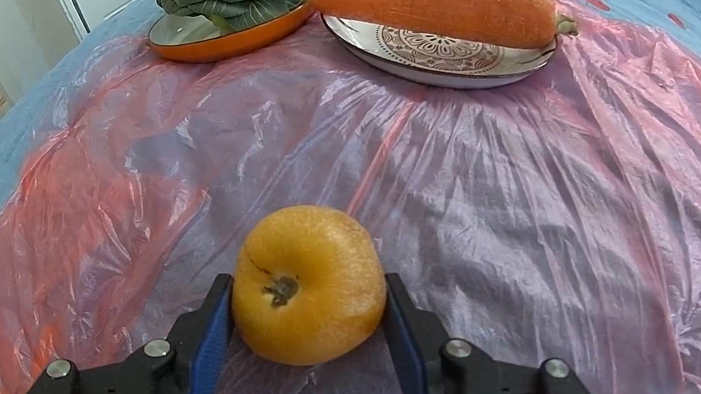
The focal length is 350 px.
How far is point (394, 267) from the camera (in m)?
0.132
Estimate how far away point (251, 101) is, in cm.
20.4
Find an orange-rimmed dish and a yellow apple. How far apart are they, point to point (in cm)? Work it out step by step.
Orange-rimmed dish: pixel (227, 46), depth: about 25.6 cm
Yellow apple: pixel (310, 300), depth: about 9.3 cm
Gap in the image plane: about 15.9 cm
Depth gap = 25.6 - 9.3 = 16.3 cm
Total distance = sqrt(gap in the image plane^2 + depth gap^2) = sqrt(15.9^2 + 16.3^2) = 22.8 cm
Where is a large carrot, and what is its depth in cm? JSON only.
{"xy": [430, 5], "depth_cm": 20.6}
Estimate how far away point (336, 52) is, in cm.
23.3
